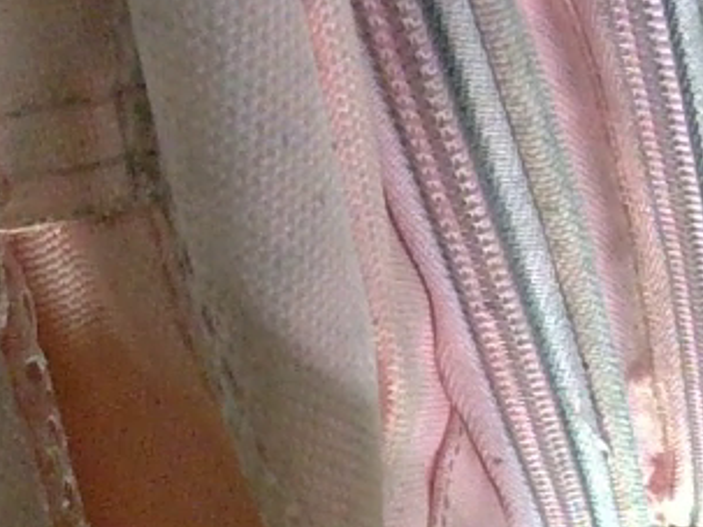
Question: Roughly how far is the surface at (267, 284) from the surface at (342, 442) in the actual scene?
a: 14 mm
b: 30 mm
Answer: a: 14 mm

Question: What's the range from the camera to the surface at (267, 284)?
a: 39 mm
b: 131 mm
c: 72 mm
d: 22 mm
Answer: c: 72 mm

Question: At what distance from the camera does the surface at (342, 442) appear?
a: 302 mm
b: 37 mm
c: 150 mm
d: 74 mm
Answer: d: 74 mm

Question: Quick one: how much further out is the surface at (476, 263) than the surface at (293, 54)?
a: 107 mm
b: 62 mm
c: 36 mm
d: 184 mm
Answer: c: 36 mm

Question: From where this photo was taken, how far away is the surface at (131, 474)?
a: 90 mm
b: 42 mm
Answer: a: 90 mm

